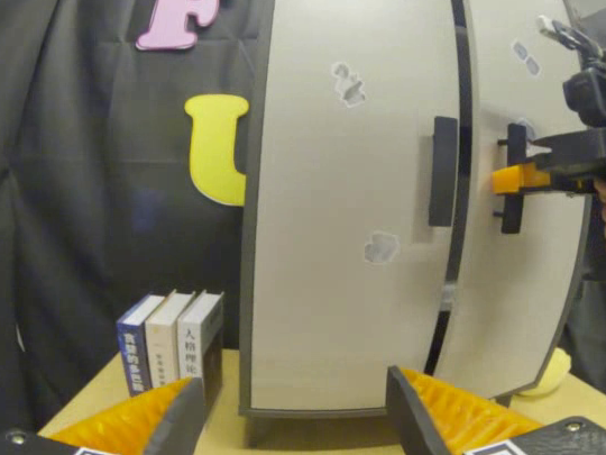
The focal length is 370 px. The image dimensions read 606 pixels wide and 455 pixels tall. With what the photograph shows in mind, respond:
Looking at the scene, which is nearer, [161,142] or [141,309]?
[141,309]

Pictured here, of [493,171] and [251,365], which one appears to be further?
[251,365]

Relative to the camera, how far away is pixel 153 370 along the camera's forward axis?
0.51 metres

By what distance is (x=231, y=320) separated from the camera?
0.93 meters

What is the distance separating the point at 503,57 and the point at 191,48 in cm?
80.3

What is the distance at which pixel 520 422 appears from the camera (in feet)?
0.29

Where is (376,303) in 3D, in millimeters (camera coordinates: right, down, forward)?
(98, 116, 462)

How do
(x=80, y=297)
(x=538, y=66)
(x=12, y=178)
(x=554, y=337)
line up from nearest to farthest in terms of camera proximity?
1. (x=538, y=66)
2. (x=554, y=337)
3. (x=12, y=178)
4. (x=80, y=297)

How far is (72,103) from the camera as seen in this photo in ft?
2.57

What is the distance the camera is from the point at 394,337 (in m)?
0.47

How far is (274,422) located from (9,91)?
3.648 feet

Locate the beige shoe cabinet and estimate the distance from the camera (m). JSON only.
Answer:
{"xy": [349, 166], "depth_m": 0.428}

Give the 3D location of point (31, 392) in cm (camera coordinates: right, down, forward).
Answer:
(-87.5, 64.1, 80.7)

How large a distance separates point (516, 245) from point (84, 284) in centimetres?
102.3

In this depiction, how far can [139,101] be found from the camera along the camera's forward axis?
2.741 ft

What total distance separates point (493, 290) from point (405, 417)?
0.38m

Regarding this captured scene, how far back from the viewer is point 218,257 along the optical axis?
2.968 ft

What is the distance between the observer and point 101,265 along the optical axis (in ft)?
2.87
